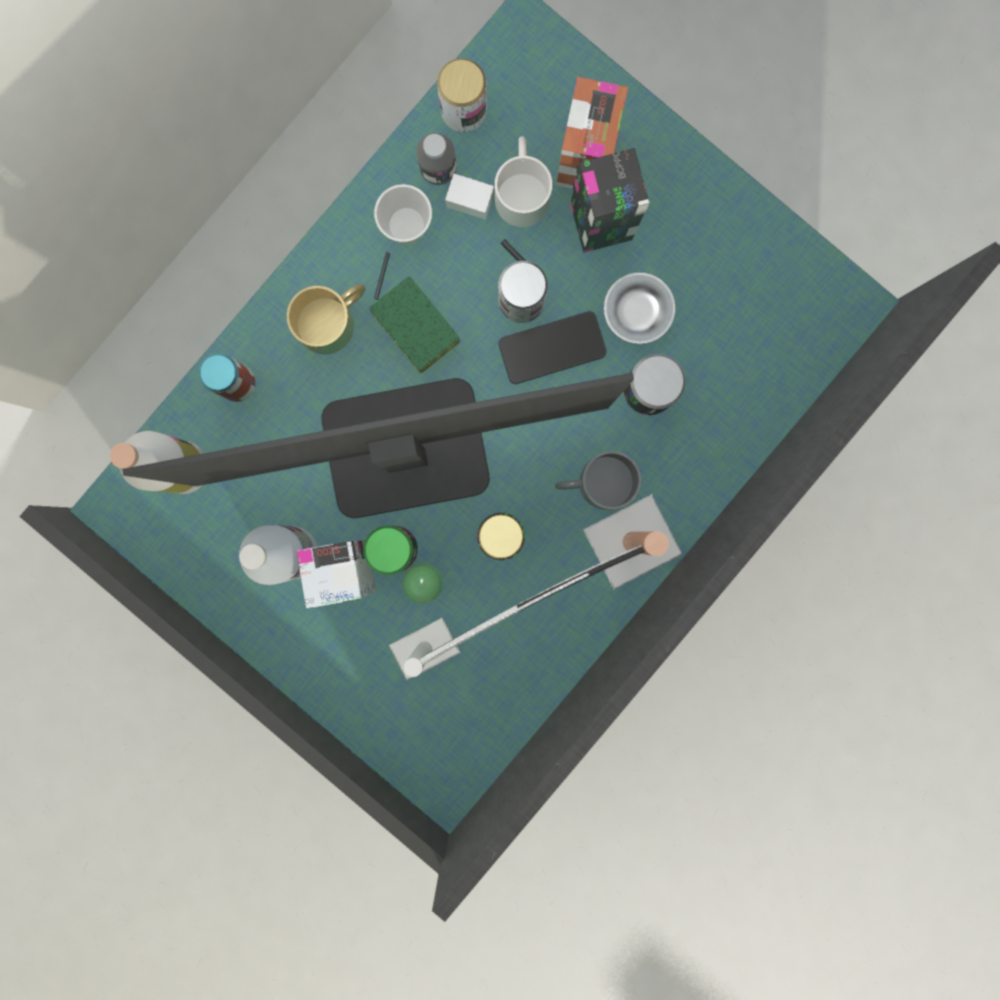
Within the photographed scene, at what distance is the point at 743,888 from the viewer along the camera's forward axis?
8.179 feet

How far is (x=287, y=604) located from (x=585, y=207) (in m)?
0.688

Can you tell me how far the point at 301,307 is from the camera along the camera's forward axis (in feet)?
6.174

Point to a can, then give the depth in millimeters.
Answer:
(390, 549), 1772 millimeters

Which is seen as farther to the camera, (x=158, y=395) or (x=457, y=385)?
(x=158, y=395)

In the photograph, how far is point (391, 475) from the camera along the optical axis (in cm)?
188.7

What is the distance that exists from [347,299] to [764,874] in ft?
4.500

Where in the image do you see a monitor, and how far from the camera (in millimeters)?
(396, 443), 1617 millimeters

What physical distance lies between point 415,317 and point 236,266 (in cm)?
78.2

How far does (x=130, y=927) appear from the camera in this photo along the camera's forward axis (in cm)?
249.0

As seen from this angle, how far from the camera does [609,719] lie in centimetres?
154.1

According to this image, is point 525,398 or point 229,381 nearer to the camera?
point 525,398

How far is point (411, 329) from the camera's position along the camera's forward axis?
73.30 inches

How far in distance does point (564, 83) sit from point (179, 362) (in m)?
0.982

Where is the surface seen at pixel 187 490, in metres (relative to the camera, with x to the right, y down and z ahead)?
(-0.434, -0.013, 1.854)

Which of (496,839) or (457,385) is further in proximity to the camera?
(457,385)

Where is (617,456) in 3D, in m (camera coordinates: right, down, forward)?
(0.163, -0.060, 1.849)

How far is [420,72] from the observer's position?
2529 mm

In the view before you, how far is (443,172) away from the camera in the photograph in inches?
72.67
